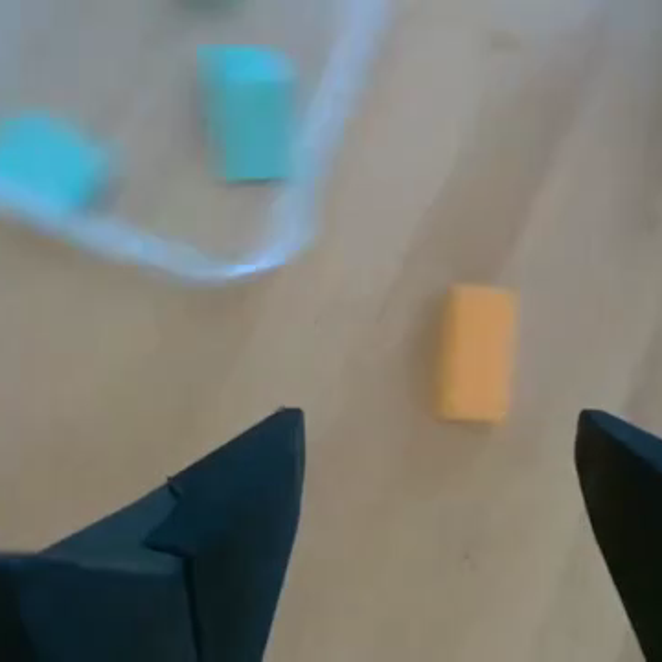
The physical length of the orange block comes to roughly 2.5 in.
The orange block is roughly 1.4 in across.
